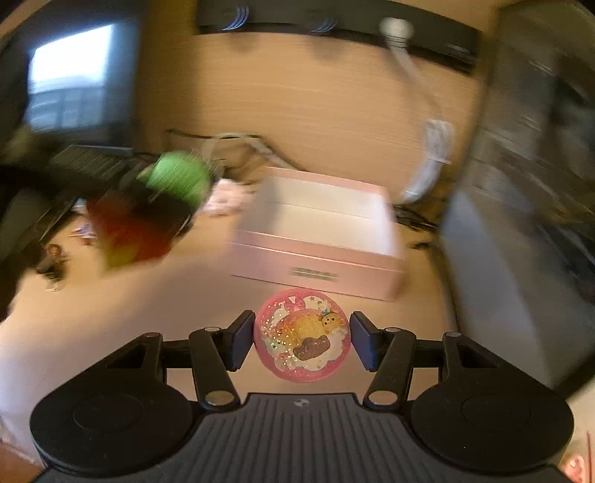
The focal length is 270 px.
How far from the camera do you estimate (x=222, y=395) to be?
0.191 feet

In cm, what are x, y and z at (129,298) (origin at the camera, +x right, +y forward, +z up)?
(-20.5, 29.3, -4.6)

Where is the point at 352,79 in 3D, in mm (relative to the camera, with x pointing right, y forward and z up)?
(87, 392, 301)

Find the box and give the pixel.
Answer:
(319, 237)

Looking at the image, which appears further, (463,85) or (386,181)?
(386,181)

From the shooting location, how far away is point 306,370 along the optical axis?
113 mm

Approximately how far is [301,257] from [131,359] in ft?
0.852

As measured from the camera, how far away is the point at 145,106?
0.485 metres

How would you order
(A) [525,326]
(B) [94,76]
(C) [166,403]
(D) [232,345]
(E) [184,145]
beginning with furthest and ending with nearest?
(E) [184,145] → (B) [94,76] → (A) [525,326] → (D) [232,345] → (C) [166,403]

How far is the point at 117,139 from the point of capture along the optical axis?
394mm

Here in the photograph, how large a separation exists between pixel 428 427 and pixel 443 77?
1.611 ft

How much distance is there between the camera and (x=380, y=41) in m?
0.334

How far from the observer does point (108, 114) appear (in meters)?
0.371

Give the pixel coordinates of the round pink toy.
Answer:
(302, 334)

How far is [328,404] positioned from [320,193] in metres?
0.442

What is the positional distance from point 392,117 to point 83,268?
1.766 feet

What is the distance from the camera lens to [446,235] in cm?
36.7

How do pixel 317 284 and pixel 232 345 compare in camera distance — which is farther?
pixel 317 284

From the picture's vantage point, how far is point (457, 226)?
1.091 ft
